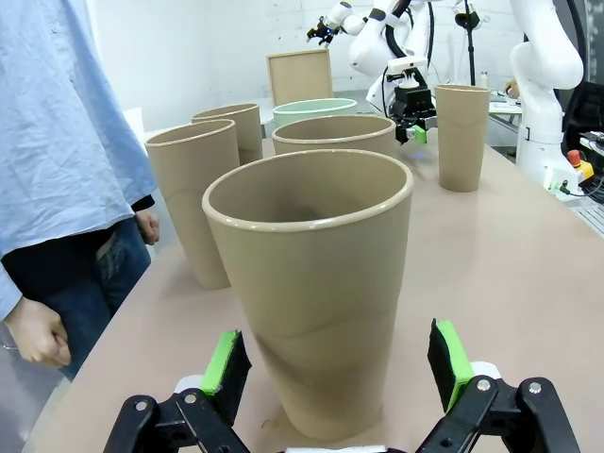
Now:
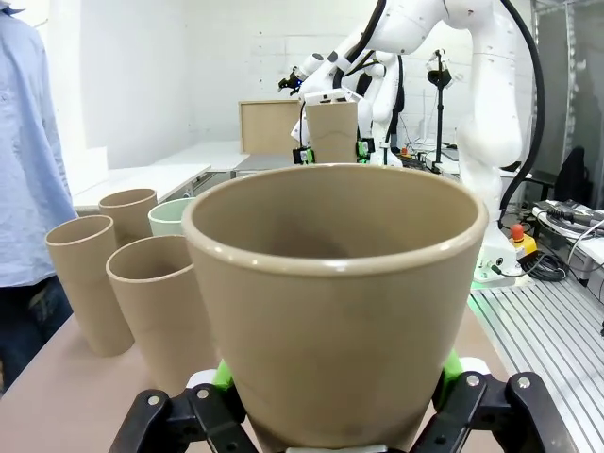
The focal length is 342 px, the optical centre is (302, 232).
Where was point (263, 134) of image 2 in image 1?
[295, 86]
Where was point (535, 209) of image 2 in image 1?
[583, 140]
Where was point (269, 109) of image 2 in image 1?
[298, 61]
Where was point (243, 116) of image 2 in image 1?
[271, 70]
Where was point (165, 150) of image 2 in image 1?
[192, 114]
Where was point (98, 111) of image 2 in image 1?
[123, 79]
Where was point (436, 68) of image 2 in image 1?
[463, 11]
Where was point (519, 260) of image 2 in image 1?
[580, 184]
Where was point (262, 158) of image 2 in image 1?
hidden
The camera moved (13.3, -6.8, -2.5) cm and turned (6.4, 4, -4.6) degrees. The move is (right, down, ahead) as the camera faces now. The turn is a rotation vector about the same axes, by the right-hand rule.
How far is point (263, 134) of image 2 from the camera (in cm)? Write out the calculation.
In image 1: (295, 86)
Lens distortion: too large to triangulate
Estimated depth ≈ 226.8 cm
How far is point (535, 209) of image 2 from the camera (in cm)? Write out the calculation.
In image 1: (583, 140)
Lens distortion: too large to triangulate
Estimated depth ≈ 103.8 cm
